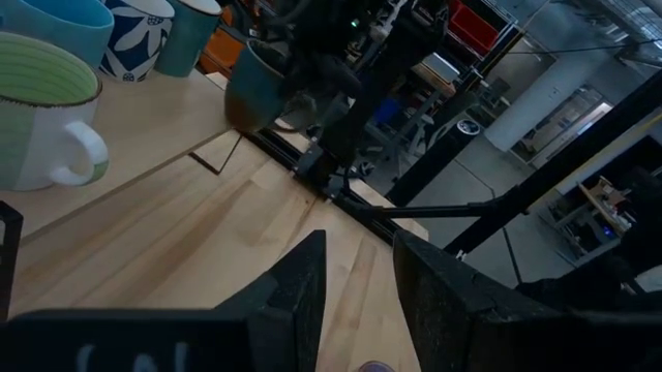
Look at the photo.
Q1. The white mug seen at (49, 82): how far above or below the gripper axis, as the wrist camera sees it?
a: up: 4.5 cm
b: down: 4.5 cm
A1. a

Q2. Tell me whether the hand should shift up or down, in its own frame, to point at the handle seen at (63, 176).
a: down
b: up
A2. a

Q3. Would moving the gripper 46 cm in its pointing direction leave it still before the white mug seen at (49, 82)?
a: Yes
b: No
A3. b

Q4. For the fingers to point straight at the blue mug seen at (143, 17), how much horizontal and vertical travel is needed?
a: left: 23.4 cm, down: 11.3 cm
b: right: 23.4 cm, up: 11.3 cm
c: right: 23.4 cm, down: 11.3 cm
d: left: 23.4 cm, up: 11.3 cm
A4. d

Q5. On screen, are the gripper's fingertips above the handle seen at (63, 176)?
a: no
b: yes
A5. a

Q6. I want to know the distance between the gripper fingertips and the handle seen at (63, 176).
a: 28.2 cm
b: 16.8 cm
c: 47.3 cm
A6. a

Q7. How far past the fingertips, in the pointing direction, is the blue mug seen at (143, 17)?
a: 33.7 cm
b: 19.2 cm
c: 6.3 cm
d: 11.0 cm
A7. a

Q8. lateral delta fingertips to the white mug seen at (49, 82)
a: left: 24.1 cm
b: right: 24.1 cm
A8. a

